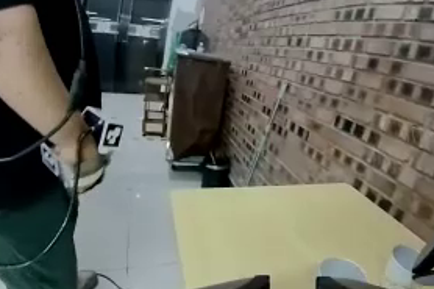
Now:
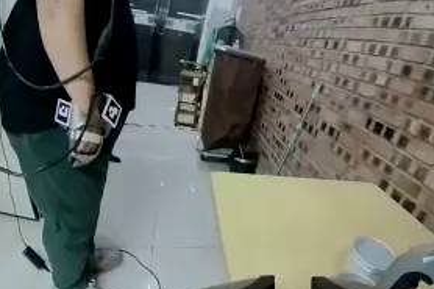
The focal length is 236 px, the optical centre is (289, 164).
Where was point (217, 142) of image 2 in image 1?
[187, 150]
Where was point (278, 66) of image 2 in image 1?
[243, 67]
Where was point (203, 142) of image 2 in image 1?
[173, 151]
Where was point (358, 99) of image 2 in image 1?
[325, 96]
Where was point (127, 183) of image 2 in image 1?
[99, 199]
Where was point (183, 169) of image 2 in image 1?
[154, 180]
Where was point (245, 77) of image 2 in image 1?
[211, 81]
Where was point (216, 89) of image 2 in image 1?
[181, 96]
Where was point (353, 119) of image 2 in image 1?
[322, 118]
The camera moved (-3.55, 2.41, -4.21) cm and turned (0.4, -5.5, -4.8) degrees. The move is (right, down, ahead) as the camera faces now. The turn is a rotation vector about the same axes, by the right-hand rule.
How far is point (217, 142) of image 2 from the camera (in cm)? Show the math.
In image 1: (187, 150)
Lens distortion: too large to triangulate
Depth ≈ 206.7 cm
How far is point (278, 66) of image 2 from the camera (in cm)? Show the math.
In image 1: (243, 67)
Lens distortion: too large to triangulate
Depth ≈ 185.1 cm
